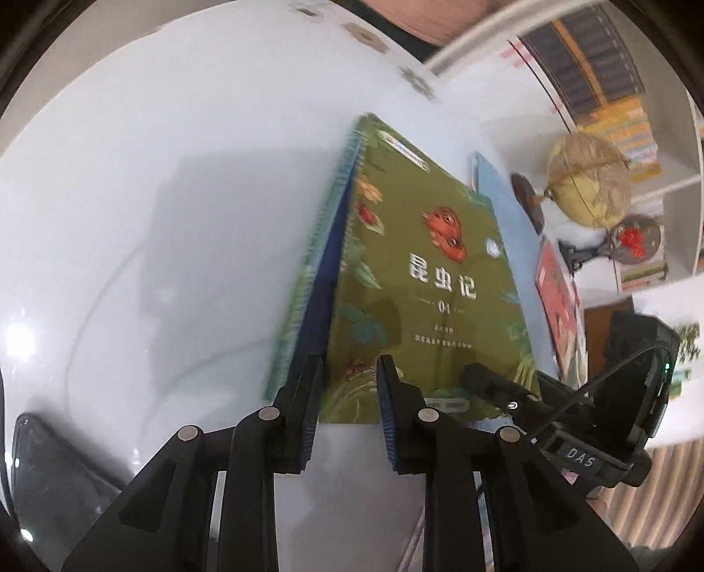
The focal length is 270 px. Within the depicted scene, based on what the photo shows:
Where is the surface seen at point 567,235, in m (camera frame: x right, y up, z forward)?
(0.628, 0.167, 0.578)

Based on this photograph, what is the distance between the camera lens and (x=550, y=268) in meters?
0.392

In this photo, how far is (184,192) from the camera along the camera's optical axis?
0.380 ft

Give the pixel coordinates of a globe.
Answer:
[588, 178]

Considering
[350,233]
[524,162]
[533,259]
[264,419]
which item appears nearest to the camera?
[264,419]

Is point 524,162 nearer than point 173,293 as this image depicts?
No

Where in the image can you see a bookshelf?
[616, 88]

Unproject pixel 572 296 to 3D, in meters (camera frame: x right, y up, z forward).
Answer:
(0.661, -0.008, 0.603)

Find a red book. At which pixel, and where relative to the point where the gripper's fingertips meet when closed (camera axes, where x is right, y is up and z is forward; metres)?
(559, 299), offset (0.395, 0.023, 0.267)

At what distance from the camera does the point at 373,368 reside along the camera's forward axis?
135 mm

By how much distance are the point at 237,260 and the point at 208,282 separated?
0.019 m

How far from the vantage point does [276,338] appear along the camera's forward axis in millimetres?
130

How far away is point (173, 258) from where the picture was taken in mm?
109

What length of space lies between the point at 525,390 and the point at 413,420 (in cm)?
8.8

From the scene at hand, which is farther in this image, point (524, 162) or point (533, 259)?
point (524, 162)

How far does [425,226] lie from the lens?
18.2 cm

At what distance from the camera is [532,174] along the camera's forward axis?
1.561 ft

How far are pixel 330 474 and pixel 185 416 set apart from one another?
0.085 metres

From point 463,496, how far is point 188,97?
9.15 inches

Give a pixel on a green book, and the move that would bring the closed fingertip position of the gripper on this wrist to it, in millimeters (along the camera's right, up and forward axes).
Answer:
[418, 273], offset (43, 47, 34)

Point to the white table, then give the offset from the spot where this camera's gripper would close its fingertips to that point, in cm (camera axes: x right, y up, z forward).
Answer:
[176,176], offset (-9.2, 9.7, -1.7)

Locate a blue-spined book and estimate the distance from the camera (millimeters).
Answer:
(319, 282), 144 millimeters

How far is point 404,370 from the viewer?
14.1cm
